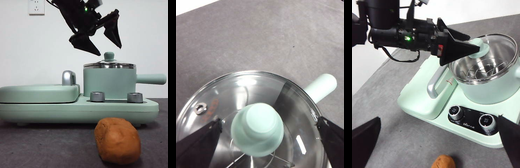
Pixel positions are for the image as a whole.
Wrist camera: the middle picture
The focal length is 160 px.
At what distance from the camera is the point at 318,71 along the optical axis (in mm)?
410

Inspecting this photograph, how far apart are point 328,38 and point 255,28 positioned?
22.8 cm

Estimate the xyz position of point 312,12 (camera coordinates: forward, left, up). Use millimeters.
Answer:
(551, -185, 250)

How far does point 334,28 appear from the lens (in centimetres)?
51.7

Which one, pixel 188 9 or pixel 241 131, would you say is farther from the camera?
pixel 188 9

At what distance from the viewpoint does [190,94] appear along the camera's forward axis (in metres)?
0.336

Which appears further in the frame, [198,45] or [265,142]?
[198,45]

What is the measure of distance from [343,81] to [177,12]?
48.7 cm

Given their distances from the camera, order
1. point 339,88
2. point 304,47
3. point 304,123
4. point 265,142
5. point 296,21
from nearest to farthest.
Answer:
point 265,142 < point 304,123 < point 339,88 < point 304,47 < point 296,21

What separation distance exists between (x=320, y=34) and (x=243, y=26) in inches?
9.42

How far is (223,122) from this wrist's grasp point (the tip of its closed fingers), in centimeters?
7.5

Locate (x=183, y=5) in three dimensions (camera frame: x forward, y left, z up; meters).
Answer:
(0.456, 0.212, 0.217)

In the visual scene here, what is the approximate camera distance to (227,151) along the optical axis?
0.547 feet

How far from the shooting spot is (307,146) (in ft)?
0.566

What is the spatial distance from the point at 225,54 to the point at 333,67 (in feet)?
0.951

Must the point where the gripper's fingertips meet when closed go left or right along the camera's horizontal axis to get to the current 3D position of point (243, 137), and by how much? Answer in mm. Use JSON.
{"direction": "left", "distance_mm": 23}

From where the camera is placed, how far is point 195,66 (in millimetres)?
374

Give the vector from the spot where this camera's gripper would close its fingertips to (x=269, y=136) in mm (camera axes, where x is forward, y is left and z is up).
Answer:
(9, 1, -14)

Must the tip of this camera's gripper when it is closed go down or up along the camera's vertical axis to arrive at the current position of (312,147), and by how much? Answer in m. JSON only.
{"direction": "down", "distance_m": 0.039}

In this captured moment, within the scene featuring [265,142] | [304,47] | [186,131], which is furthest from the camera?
[304,47]

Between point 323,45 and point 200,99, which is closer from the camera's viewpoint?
point 200,99

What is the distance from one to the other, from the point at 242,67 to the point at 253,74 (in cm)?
18.8

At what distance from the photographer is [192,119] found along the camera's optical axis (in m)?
0.168

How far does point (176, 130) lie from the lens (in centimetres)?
15.9

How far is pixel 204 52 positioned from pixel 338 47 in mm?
380

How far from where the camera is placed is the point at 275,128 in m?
0.135

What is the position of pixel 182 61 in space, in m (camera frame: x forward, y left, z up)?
(0.377, 0.176, 0.051)
